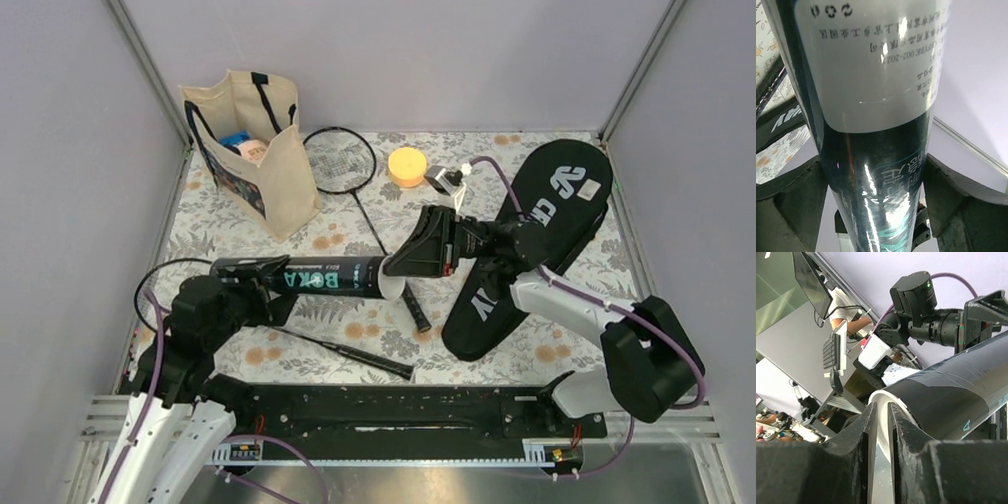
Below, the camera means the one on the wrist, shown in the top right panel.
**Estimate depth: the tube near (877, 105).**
Around 70 millimetres.

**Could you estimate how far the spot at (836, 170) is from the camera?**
I'd estimate 98 millimetres.

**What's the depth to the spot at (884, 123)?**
76 millimetres.

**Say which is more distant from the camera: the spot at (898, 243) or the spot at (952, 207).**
the spot at (898, 243)

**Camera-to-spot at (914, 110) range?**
Roughly 79 millimetres.

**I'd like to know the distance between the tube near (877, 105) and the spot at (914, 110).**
approx 16 millimetres

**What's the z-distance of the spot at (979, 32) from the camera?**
It's 620 millimetres away.

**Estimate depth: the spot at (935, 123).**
It's about 1080 millimetres away.

